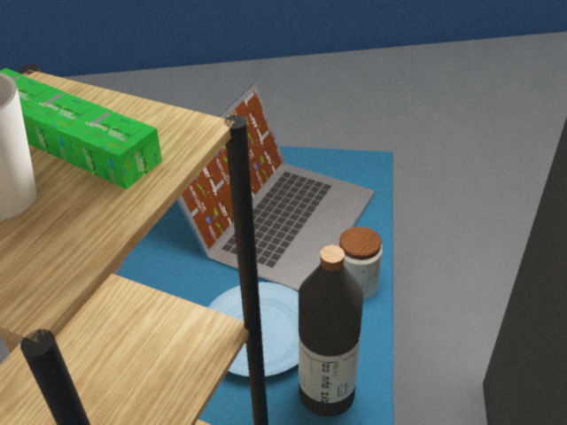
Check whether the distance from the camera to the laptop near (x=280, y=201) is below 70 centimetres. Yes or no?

no

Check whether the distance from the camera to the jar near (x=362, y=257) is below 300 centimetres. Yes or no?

yes

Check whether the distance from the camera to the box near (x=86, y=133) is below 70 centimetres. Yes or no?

yes

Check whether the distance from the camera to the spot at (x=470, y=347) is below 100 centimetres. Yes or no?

no

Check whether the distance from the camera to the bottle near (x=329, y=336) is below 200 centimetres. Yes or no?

yes

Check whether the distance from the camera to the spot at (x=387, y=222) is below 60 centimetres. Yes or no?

no

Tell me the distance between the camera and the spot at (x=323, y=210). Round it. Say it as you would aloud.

one hundred thirty-four centimetres

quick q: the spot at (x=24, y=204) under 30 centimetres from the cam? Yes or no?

no

